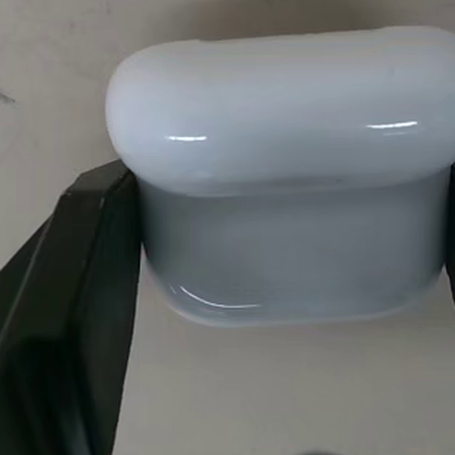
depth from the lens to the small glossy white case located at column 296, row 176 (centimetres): 7.8
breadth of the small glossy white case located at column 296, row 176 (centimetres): 4.5
